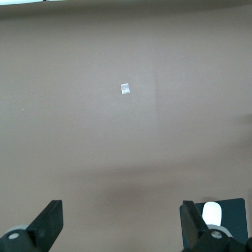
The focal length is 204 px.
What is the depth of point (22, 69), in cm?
62.0
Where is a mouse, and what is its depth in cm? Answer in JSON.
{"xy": [211, 211], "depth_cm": 63.1}
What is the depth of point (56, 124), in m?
0.630
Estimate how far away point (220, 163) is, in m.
0.633
